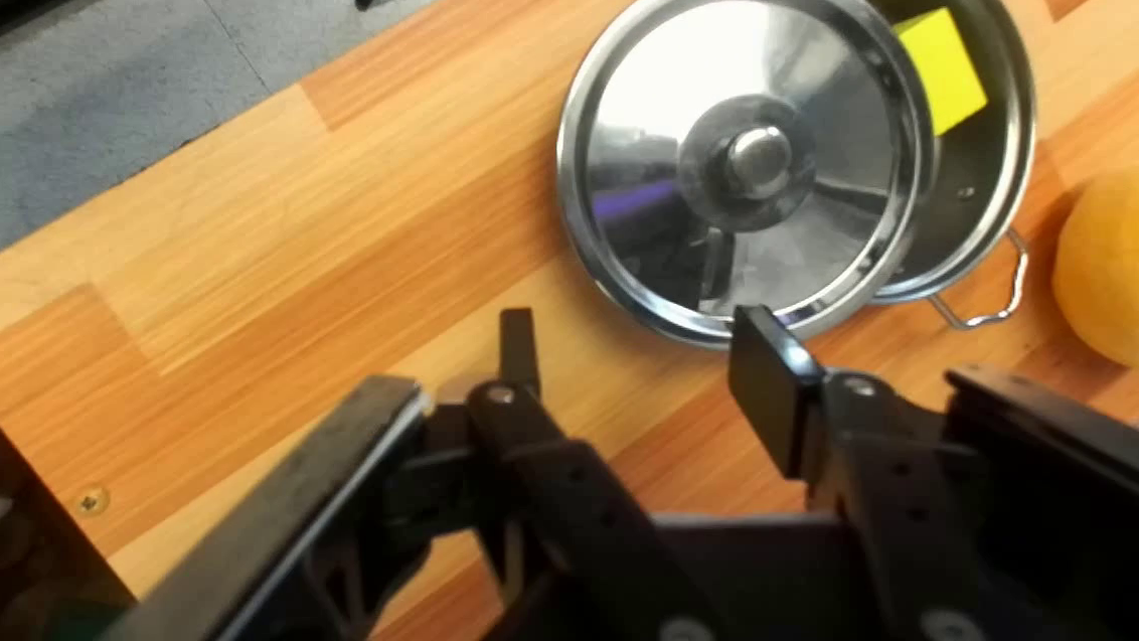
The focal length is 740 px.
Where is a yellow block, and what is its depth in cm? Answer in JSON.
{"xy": [949, 71], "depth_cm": 20.4}
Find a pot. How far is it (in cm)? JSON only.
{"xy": [1008, 88], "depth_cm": 20.8}
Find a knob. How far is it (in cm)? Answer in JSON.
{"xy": [760, 157], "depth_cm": 19.0}
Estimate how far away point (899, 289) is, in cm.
21.6
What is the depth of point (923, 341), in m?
0.245
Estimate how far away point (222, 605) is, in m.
0.079
